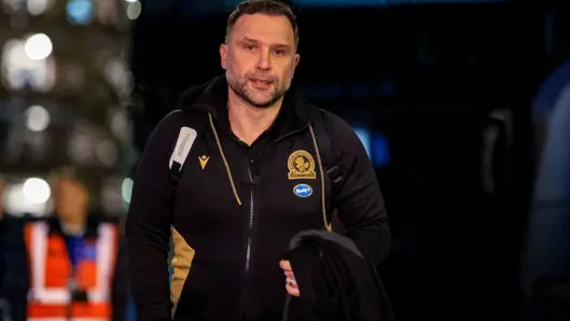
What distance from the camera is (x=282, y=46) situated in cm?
368

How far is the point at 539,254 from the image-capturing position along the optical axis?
474 cm

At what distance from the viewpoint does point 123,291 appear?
822cm

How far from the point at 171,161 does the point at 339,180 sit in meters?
0.52

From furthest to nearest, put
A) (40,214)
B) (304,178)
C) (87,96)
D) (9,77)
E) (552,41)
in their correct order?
(9,77), (87,96), (40,214), (552,41), (304,178)

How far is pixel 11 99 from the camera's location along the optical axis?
104 feet

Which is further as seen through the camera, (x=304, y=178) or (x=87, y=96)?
(x=87, y=96)

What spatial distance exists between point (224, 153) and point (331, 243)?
16.8 inches

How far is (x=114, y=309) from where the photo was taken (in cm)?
820

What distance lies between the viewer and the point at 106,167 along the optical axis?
34.7 metres

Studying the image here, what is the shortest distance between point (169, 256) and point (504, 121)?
5.42 feet

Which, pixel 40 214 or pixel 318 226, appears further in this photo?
pixel 40 214

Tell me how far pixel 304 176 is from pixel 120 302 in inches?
188

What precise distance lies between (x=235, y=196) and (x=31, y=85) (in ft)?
114

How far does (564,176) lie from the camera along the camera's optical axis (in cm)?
463

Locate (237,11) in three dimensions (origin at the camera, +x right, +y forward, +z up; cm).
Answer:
(-15, 375, 46)

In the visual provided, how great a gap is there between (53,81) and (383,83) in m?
35.9

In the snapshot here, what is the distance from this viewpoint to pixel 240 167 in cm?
368

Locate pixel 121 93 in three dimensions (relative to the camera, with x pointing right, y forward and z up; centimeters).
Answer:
(-366, 2699, 151)

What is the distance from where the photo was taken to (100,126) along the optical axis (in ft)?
89.9

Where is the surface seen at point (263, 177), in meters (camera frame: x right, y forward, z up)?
(-0.07, 3.66, -0.05)

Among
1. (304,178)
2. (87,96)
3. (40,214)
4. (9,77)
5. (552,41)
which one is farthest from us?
(9,77)

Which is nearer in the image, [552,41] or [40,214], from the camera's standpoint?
[552,41]
